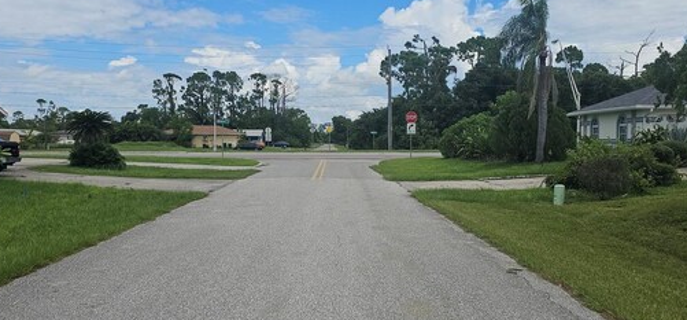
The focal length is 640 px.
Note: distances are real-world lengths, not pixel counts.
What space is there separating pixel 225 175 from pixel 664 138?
18475 millimetres

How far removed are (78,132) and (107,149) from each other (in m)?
2.01

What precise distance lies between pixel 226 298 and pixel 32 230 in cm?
602

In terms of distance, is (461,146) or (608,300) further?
(461,146)

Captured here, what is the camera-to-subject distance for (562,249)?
959cm

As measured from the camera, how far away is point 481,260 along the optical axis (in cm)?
839

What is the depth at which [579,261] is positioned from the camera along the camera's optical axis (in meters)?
8.45

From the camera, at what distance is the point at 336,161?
41792mm

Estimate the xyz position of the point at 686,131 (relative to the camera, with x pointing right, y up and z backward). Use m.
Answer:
(14.86, 1.25, -27.34)

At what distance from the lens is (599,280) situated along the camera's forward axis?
23.4ft

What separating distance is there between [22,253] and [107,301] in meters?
2.94

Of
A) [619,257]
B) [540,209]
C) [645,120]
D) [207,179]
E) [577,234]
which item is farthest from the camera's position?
[645,120]

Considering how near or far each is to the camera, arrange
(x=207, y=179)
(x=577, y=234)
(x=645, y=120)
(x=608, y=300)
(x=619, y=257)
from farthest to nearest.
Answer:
(x=645, y=120) → (x=207, y=179) → (x=577, y=234) → (x=619, y=257) → (x=608, y=300)

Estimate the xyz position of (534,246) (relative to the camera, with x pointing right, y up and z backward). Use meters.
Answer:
(2.89, -1.31, -9.58)

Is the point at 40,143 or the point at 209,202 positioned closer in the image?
the point at 209,202

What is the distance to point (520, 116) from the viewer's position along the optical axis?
29.4 m

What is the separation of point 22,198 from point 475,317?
12.6 m

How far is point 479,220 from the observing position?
41.4ft

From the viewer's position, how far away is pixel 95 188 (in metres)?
17.8

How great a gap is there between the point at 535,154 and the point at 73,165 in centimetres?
2175

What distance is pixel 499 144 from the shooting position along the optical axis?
3046cm

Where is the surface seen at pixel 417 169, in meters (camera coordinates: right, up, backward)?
(3.63, -0.47, -31.12)

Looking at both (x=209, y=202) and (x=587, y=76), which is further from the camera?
(x=587, y=76)
